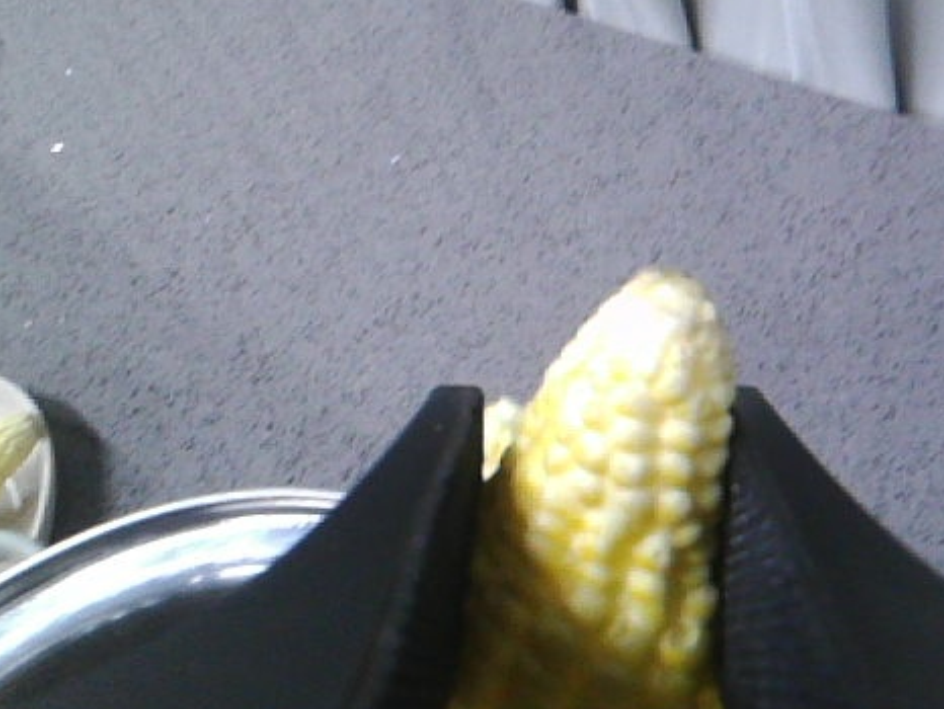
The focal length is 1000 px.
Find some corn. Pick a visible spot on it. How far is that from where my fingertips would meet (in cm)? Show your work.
Where the fingertips would meet: at (603, 462), depth ≈ 12.0 cm
Corn: at (592, 598), depth ≈ 9.6 cm
Forward = object depth - fingertip depth = 9.6 - 12.0 = -2.4 cm
Right of the fingertips ≈ -0.1 cm
Down from the fingertips ≈ 0.7 cm
Straight-line distance = √(forward² + right² + down²) = √((-2.4)² + (-0.1)² + 0.7²) = 2.5 cm
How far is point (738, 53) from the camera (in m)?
0.525
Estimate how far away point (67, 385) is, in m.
0.471
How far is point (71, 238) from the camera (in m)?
0.551
